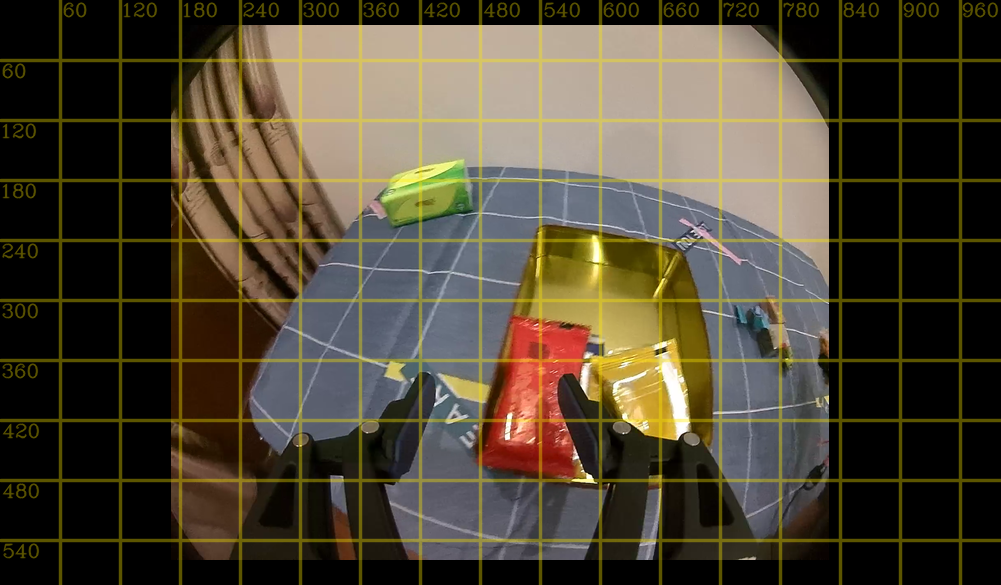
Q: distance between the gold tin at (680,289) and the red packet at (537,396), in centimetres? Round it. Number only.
21
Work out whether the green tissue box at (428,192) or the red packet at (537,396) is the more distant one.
green tissue box
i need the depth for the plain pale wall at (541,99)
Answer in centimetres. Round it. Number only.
33
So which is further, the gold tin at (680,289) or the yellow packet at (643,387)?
gold tin
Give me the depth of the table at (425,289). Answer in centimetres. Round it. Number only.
28
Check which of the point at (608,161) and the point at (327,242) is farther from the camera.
point at (327,242)
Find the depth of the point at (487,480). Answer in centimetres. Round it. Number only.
17
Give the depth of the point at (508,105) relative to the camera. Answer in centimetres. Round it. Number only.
35
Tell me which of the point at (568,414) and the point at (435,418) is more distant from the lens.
point at (435,418)
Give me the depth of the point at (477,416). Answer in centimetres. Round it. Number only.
20
